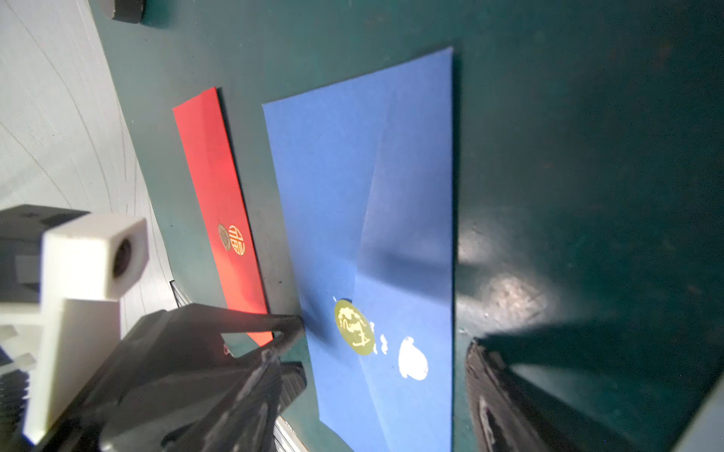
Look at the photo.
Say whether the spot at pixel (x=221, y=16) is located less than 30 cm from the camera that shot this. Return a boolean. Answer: True
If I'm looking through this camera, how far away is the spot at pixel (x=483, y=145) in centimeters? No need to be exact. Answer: About 7 cm.
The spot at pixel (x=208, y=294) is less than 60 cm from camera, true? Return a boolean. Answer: True
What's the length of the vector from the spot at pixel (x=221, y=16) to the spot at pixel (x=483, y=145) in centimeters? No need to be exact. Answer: About 17 cm.
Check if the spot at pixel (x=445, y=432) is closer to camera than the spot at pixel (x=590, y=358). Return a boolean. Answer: False
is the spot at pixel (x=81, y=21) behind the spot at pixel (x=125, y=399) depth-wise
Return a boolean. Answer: True
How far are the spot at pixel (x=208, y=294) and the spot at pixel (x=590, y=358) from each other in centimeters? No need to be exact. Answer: About 39 cm.
